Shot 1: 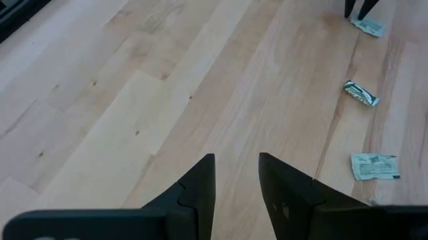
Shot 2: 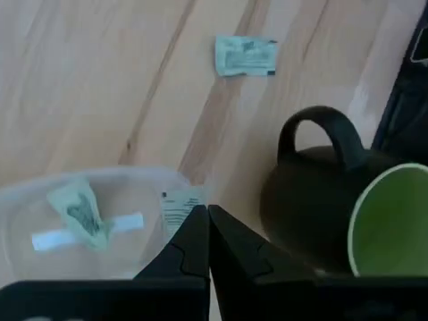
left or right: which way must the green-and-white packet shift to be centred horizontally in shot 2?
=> Right
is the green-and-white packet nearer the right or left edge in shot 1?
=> Right
